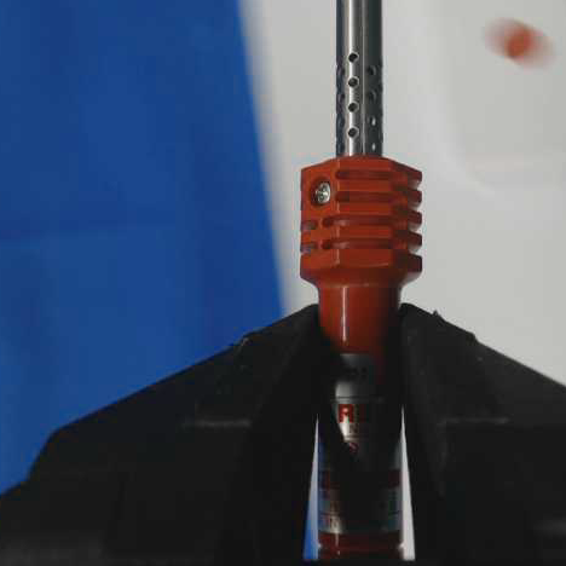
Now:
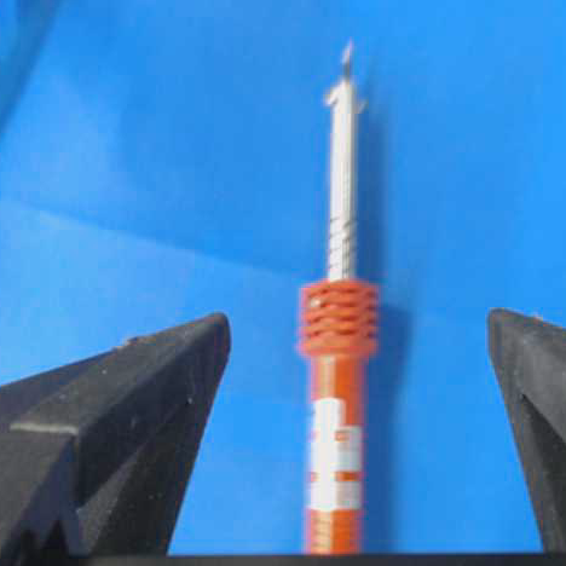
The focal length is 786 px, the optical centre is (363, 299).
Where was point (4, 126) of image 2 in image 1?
out of view
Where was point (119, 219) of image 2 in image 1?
out of view
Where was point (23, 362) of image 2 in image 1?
out of view
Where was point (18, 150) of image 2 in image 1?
out of view
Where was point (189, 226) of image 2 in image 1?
out of view
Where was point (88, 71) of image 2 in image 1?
out of view
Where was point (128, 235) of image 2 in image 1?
out of view
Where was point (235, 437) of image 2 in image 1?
out of view
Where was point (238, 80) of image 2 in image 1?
out of view
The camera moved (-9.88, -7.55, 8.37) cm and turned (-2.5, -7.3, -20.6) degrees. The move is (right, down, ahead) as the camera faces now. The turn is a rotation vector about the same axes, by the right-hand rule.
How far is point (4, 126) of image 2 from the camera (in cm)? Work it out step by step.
In image 1: out of view, so can't triangulate
Depth by eye ≈ 29.3 cm
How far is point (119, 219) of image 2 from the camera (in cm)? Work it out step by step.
In image 1: out of view, so can't triangulate
Depth by eye ≈ 28.0 cm
